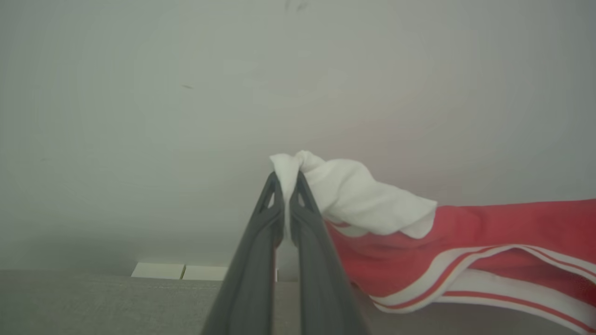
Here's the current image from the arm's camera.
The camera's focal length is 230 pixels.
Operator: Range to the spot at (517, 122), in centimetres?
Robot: 28.8 centimetres
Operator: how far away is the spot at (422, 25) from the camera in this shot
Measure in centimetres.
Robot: 23.5 centimetres
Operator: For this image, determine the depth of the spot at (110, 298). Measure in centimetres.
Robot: 20.5 centimetres
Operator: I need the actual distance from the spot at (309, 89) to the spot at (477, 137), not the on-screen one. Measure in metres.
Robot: 0.238 metres
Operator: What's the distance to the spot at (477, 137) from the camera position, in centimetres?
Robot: 30.0 centimetres
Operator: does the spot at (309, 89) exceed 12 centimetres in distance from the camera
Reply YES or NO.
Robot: YES
